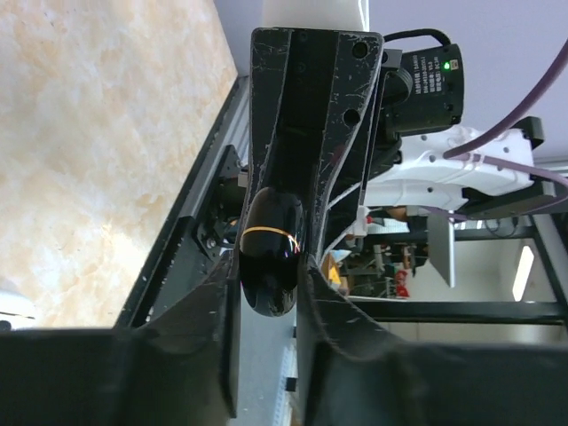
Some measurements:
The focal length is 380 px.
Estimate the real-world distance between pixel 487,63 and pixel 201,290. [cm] Approximately 75.4 centimeters
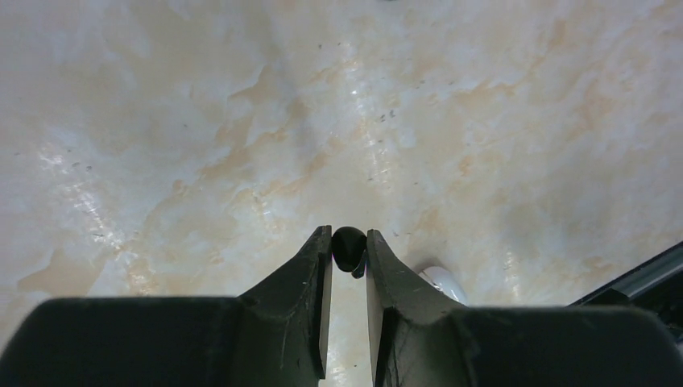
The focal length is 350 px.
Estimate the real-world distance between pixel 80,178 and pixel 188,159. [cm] Approximately 5.3 centimeters
